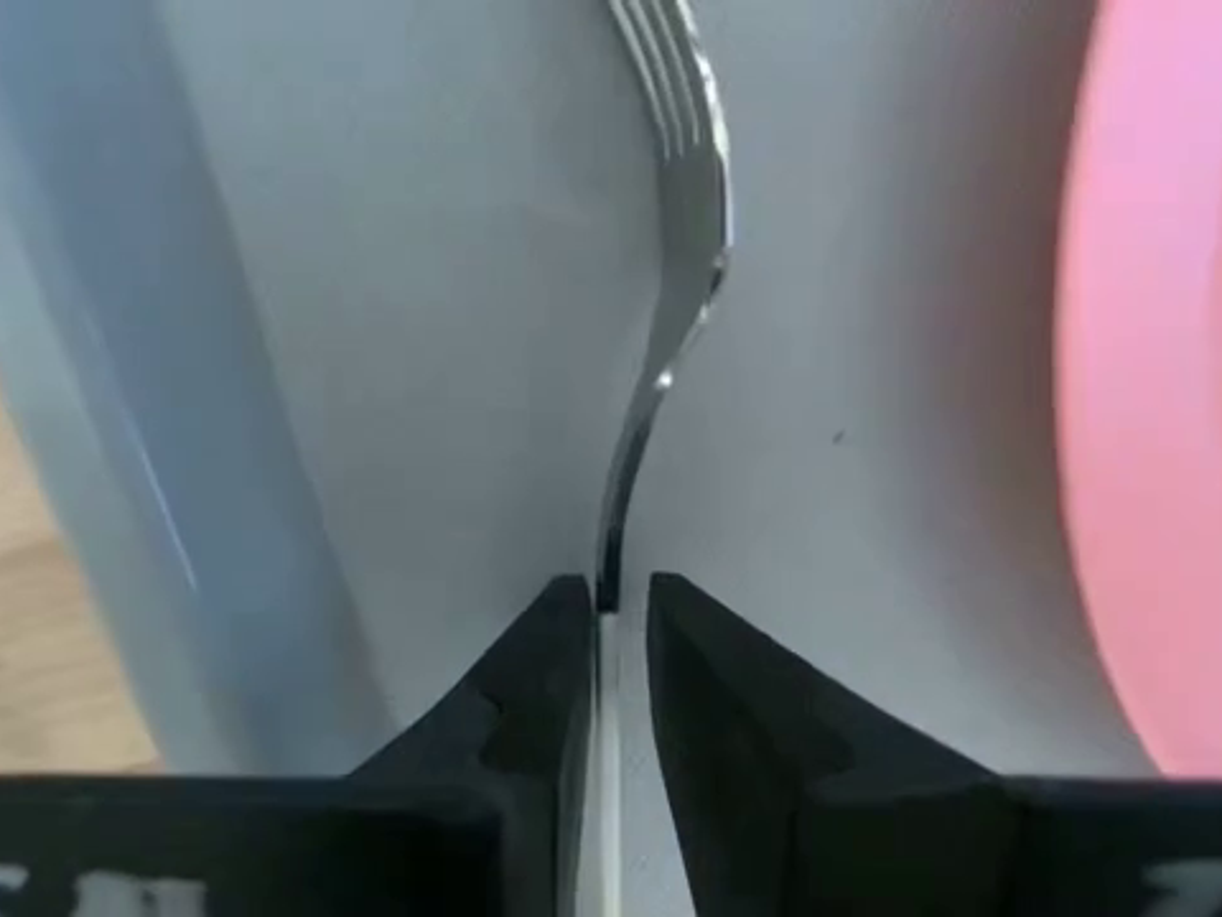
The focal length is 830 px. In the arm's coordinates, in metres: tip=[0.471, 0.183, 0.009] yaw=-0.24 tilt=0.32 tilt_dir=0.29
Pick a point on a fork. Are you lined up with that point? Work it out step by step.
Fork: at (668, 281)
Going straight down, the gripper lands at: (602, 603)
Offset right in the image ≈ 0.007 m
Offset up in the image ≈ 0.042 m
Image right, in the arm's axes = (cos(yaw), sin(yaw)) = (cos(-0.24), sin(-0.24)) = (0.971, -0.238)
Image up, in the arm's axes = (-sin(yaw), cos(yaw)) = (0.238, 0.971)
Move = offset right × image right + offset up × image up = 0.007 × (0.971, -0.238) + 0.042 × (0.238, 0.971) = (0.017, 0.039) m
Target = tip + move = (0.471, 0.183) + (0.017, 0.039) = (0.488, 0.222) m
Length of the move = √(0.017² + 0.039²) = 0.043 m
Lined up (within 0.02 m)? 0.043 ≥ 0.02, so no
